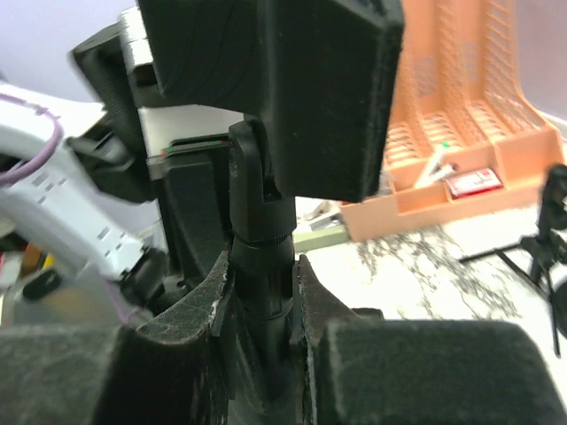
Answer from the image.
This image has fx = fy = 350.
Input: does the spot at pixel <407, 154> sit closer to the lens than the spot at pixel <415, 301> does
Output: No
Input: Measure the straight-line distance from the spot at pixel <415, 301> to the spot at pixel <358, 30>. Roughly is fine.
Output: It comes to 0.48 m.
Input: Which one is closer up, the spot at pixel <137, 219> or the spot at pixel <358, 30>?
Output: The spot at pixel <358, 30> is nearer.
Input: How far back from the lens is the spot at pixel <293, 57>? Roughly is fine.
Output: About 0.07 m from the camera.
